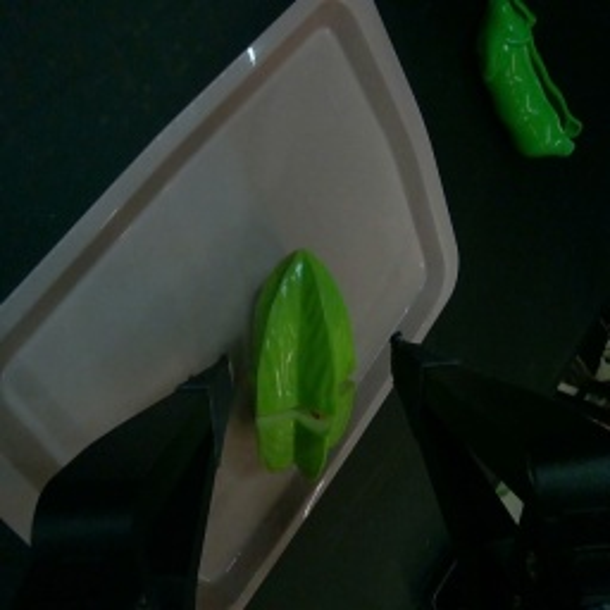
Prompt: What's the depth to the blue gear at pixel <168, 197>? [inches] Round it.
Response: not in this picture

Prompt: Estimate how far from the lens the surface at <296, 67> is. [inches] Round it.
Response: 7 inches

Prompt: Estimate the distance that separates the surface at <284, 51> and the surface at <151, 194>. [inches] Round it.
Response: 3 inches

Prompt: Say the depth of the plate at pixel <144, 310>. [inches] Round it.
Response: 6 inches

